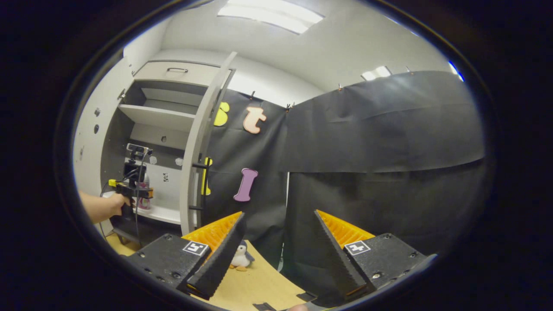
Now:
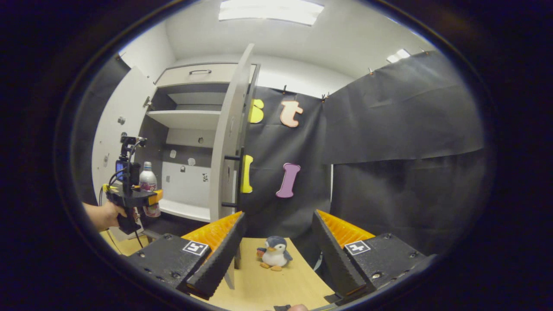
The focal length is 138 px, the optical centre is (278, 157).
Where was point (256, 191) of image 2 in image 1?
[214, 193]
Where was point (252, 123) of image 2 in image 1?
[215, 126]
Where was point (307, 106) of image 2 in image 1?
[271, 114]
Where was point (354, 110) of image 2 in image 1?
[315, 123]
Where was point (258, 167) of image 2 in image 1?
[217, 170]
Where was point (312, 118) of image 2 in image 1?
[274, 126]
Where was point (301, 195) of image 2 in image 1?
[258, 199]
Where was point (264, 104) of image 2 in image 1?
[229, 108]
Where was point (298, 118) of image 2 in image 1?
[261, 125]
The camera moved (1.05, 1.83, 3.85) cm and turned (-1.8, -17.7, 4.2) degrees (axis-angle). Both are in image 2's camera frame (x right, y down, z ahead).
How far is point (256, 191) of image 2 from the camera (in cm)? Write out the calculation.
Match in image 1: (214, 193)
Lens distortion: too large to triangulate
Estimated depth ≈ 96.6 cm
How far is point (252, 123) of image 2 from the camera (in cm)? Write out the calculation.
Match in image 1: (215, 126)
Lens distortion: too large to triangulate
Estimated depth ≈ 101.7 cm
